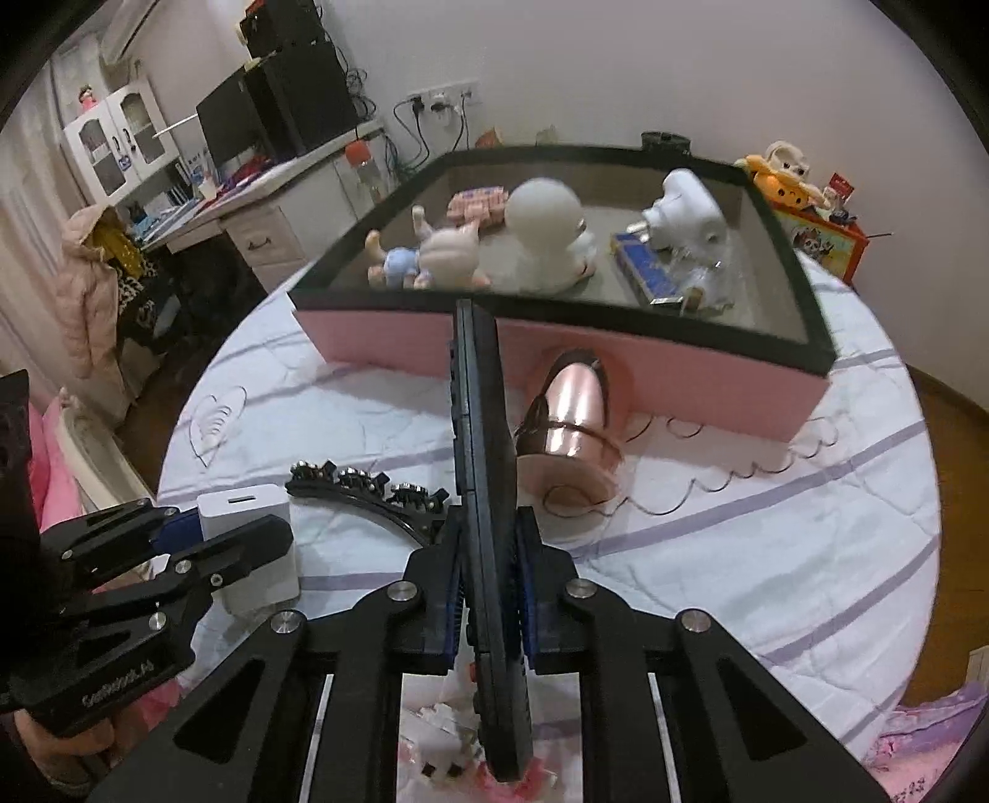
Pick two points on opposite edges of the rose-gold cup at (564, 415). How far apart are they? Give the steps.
True span ~ 6.3 cm
Edges: (558, 358), (575, 509)
Span in the image = sqrt((575 - 558)**2 + (509 - 358)**2) = 152 px
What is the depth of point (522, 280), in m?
0.22
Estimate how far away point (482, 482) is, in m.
0.09
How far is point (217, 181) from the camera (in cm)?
124.3
